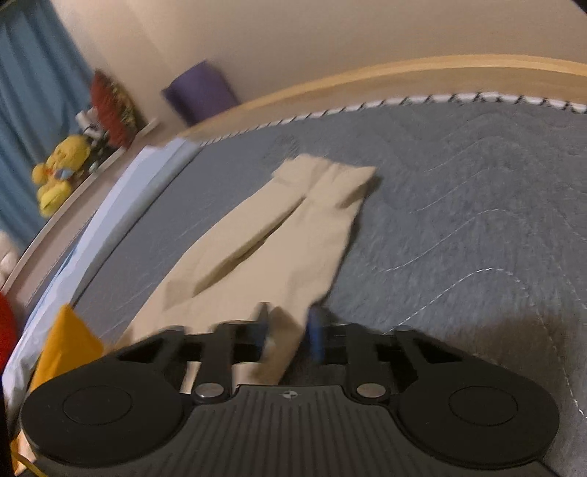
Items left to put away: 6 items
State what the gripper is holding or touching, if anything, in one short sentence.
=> The gripper is right at a beige cloth, but it's unclear whether it is gripping it.
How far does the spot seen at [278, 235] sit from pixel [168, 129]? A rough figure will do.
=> 122 centimetres
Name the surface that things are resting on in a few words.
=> A dark grey surface with a pale rim
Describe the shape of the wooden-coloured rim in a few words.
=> A curved band
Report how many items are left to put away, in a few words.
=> 6 items
